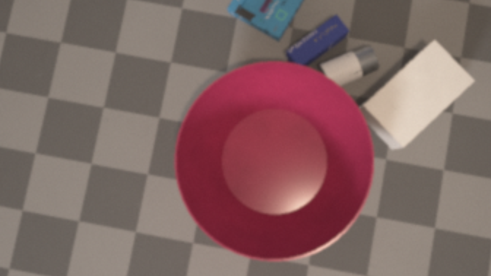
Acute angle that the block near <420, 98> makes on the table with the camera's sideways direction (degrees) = 42 deg
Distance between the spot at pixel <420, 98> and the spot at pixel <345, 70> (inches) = 2.8 in
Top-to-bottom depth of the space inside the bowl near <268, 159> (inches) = 2.6 in
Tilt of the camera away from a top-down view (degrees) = 5 deg
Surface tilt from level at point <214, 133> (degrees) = 62 deg
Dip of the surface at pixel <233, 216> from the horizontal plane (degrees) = 63 deg
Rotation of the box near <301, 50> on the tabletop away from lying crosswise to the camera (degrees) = 37 deg
